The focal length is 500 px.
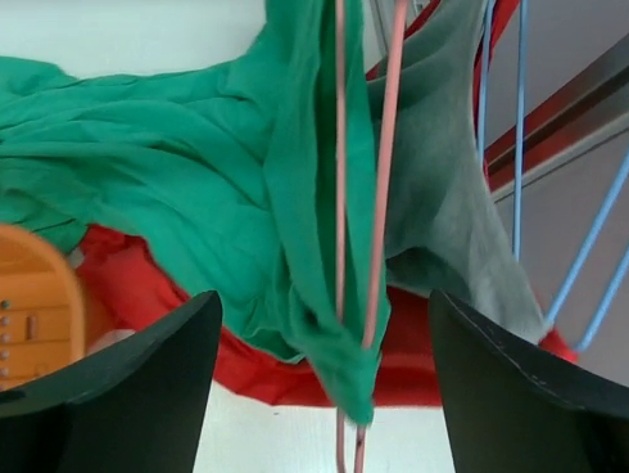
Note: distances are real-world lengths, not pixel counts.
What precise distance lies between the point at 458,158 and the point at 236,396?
34.5 centimetres

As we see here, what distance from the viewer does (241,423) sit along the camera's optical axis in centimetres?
50.9

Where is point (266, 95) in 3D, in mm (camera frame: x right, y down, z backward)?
(-50, -145, -521)

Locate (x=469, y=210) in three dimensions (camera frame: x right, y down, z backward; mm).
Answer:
(85, -14, -274)

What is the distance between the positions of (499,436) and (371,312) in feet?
0.374

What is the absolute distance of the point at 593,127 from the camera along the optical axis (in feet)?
0.937

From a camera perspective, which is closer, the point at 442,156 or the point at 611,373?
the point at 442,156

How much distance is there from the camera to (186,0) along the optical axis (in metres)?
0.598

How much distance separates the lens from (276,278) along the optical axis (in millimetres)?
466

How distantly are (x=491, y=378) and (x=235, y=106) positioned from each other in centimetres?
48.9

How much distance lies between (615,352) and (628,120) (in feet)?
0.783

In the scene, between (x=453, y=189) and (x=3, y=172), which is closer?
(x=453, y=189)

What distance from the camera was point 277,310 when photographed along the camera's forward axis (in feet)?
1.461

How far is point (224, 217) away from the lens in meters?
0.477

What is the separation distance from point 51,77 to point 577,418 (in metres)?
0.615

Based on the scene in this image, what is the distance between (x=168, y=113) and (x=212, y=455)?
0.350m

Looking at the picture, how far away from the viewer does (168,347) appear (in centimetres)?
10.2

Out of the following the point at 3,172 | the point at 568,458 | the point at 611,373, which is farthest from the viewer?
the point at 3,172

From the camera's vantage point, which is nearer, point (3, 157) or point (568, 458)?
point (568, 458)

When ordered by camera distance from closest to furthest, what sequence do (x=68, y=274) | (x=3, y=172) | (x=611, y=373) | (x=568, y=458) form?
(x=568, y=458) < (x=68, y=274) < (x=611, y=373) < (x=3, y=172)

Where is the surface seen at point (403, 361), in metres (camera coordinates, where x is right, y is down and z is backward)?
(0.067, 0.095, -0.375)

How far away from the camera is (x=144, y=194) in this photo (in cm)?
48.2

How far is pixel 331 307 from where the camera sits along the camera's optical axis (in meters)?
0.224
